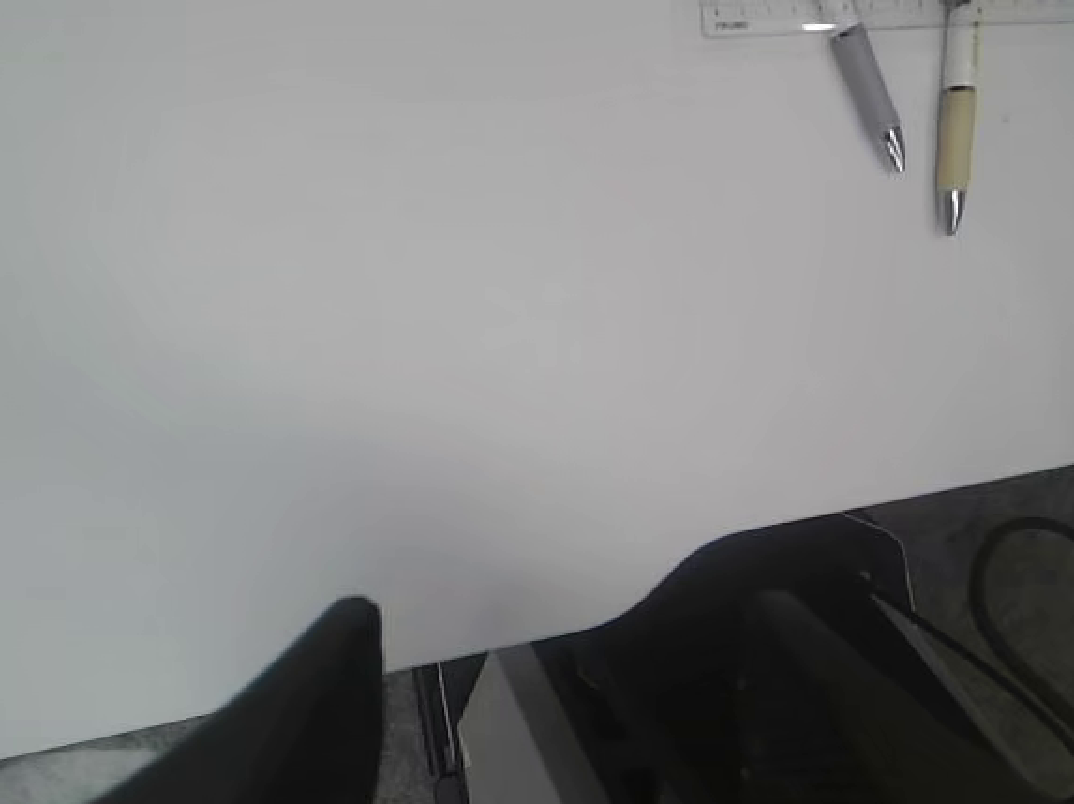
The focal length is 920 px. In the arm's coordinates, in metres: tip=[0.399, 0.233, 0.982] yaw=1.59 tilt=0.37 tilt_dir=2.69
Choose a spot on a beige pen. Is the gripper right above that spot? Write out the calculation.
Beige pen: at (960, 70)
Where the gripper would land: (451, 482)
Gap right in the picture ≈ 0.191 m
Gap up in the picture ≈ 0.155 m
Picture right, in the arm's axes = (cos(yaw), sin(yaw)) = (cos(1.59), sin(1.59)) = (-0.019, 1.000)
Picture up, in the arm's axes = (-sin(yaw), cos(yaw)) = (-1.000, -0.019)
Move = gap right × picture right + gap up × picture up = 0.191 × (-0.019, 1.000) + 0.155 × (-1.000, -0.019) = (-0.159, 0.188) m
New position = tip + move = (0.399, 0.233) + (-0.159, 0.188) = (0.240, 0.421) m
Distance to move = √((-0.159)² + 0.188²) = 0.246 m
Lined up (within 0.02 m)? 0.246 ≥ 0.02, so no
